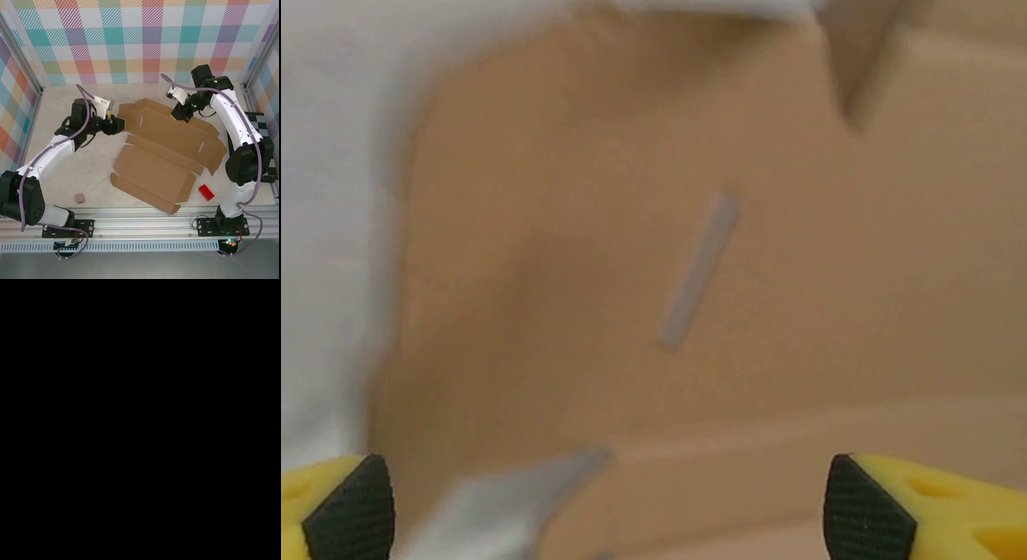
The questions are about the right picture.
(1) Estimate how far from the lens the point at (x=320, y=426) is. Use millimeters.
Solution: 271 mm
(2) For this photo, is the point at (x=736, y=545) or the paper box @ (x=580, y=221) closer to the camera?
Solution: the paper box @ (x=580, y=221)
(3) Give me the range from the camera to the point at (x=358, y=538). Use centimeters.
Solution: 8.1 cm
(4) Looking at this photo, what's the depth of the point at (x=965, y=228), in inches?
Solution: 9.0 in
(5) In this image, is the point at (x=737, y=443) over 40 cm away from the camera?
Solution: no
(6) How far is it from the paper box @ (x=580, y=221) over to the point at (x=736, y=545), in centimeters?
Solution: 18.1 cm
